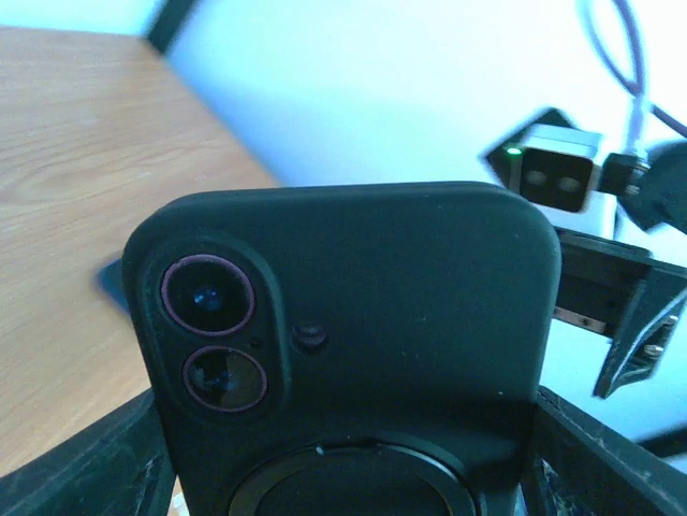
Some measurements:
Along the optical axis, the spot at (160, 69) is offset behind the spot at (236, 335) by 52.9 centimetres.
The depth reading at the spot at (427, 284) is 6.4 centimetres.
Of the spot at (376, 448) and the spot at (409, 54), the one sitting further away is the spot at (409, 54).
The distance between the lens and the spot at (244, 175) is 58.9 centimetres.
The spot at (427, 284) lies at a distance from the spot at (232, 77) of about 67.4 centimetres.
